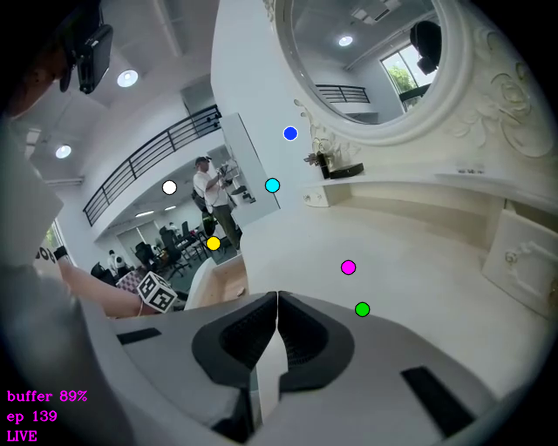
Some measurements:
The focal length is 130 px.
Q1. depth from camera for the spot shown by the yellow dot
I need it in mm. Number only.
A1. 2817

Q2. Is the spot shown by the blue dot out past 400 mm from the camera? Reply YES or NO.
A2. YES

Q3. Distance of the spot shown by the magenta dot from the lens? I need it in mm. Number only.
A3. 172

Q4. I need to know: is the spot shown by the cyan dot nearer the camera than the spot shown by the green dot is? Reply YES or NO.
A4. NO

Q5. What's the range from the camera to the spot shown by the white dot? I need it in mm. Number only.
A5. 3374

